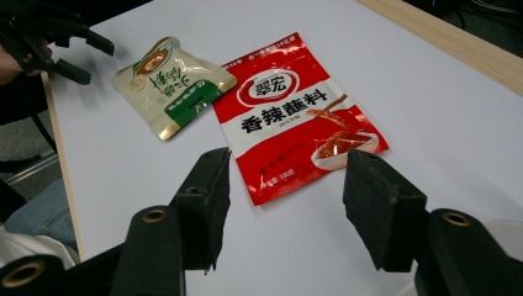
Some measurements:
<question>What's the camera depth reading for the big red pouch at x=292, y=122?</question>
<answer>Around 31.4 cm.</answer>
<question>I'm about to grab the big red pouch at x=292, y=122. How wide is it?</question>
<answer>Around 15.6 cm.</answer>
